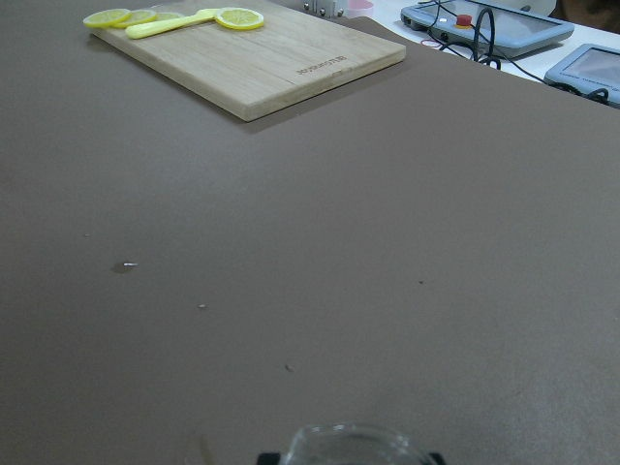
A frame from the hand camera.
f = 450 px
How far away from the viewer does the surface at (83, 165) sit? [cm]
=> 34.7 cm.
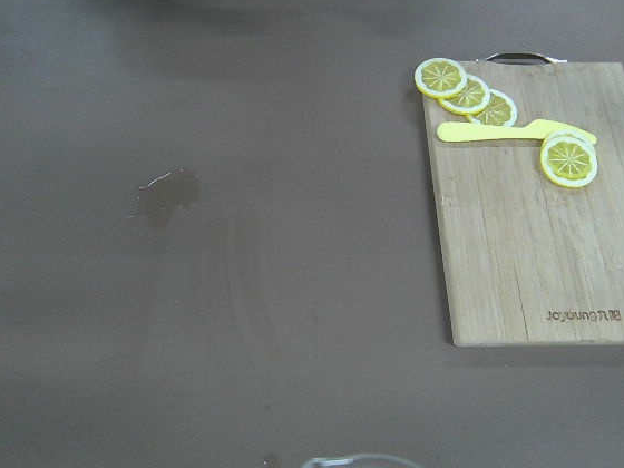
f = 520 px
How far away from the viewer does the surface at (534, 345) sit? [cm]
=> 47.6 cm.
